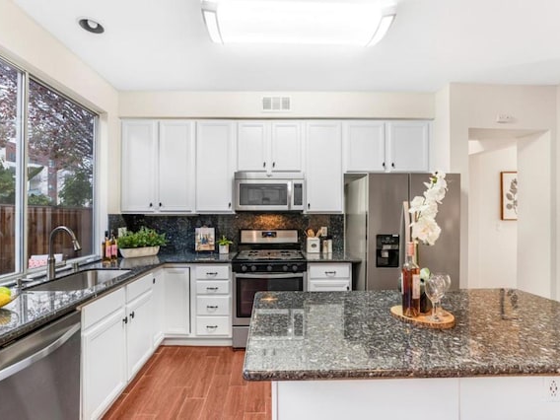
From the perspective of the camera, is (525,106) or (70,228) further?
(525,106)

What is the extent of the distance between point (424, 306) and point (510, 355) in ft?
1.29

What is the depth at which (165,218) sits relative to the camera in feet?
12.3

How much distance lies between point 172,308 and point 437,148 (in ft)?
11.1

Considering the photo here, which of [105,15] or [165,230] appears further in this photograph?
[165,230]

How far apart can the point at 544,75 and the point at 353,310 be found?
3.30 metres

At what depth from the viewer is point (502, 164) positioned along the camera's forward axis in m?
4.98

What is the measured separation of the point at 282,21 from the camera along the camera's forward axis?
6.92 feet

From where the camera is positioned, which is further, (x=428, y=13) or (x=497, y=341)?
(x=428, y=13)

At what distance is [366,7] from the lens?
1.96 metres

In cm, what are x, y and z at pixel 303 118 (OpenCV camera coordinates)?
(26, -105, 353)

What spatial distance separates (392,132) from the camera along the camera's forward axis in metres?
3.54

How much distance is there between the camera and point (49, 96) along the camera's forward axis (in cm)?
251

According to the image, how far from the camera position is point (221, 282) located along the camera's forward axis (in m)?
3.14

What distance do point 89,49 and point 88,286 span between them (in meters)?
1.99

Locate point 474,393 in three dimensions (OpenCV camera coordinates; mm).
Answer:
(663, 628, 1058)

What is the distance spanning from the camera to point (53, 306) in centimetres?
156

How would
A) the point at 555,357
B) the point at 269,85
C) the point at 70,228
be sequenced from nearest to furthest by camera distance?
the point at 555,357
the point at 70,228
the point at 269,85

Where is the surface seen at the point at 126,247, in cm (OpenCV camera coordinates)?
(-164, 41, 319)

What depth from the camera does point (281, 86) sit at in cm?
331

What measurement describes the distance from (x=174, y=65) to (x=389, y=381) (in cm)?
295

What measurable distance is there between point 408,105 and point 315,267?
2132mm

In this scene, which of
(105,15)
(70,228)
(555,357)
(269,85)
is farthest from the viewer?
(269,85)
